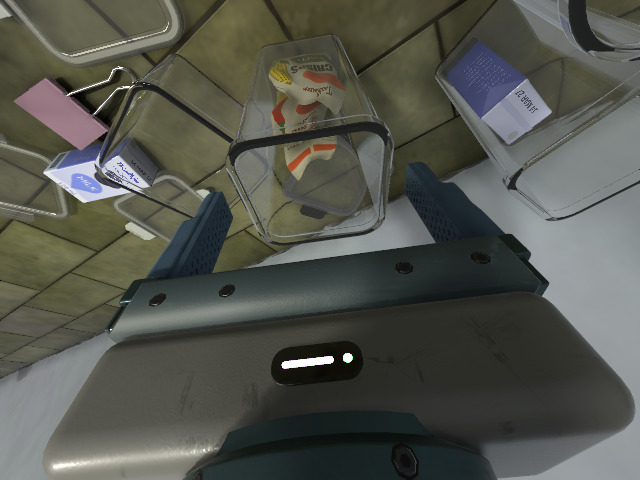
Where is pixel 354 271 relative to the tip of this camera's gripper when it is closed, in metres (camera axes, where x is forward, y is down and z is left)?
(-0.088, 0.039, -0.013)

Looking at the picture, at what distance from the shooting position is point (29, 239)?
38.1 centimetres

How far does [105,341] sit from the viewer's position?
0.658 meters

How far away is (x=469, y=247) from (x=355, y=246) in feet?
0.987

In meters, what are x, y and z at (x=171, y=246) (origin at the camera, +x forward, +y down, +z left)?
(0.118, 0.003, 0.068)

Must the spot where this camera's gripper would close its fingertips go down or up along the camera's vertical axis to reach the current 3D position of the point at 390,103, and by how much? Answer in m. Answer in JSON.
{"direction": "up", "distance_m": 0.108}

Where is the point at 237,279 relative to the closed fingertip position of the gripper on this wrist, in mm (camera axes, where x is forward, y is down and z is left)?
(-84, 42, 22)

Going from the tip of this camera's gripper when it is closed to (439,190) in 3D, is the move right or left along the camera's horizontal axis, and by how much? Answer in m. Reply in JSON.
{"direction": "right", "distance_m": 0.059}

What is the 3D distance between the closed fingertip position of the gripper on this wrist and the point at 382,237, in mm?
217

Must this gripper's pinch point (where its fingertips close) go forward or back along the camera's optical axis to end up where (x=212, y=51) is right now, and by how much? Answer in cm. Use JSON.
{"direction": "forward", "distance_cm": 5.4}

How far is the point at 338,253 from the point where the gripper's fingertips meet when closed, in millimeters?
232

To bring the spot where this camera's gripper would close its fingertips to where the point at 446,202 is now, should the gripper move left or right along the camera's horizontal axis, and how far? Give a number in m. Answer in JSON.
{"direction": "right", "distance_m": 0.059}

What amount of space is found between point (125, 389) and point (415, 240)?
320 mm

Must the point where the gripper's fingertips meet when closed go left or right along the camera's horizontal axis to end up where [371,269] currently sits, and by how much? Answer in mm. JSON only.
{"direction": "right", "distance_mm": 17}

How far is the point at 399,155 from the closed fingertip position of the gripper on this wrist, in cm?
19.7

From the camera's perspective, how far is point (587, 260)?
0.229 meters

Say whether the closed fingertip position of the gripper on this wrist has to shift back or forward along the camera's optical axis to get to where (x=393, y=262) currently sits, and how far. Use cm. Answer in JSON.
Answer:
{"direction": "back", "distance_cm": 8.7}

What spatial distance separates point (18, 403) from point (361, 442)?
125.2 cm

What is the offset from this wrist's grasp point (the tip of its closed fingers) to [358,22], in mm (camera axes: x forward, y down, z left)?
(47, -145, -34)

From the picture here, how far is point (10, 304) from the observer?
53.2cm
